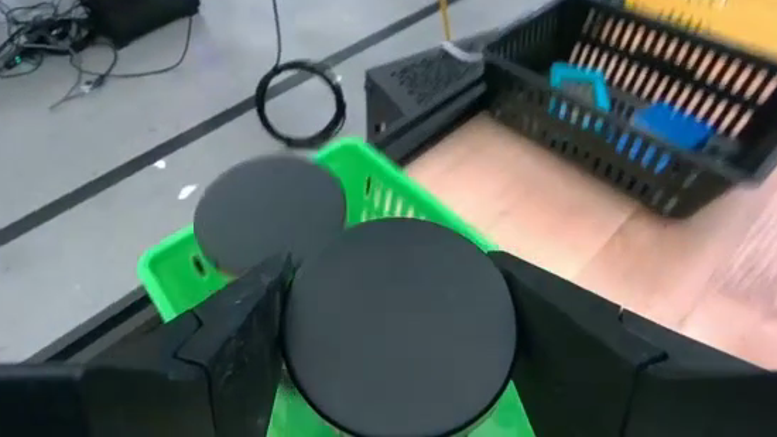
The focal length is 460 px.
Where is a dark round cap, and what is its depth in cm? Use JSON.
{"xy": [401, 321], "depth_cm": 8.4}
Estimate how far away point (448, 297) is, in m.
0.086
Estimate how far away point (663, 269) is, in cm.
23.0
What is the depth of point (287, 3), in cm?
223.5
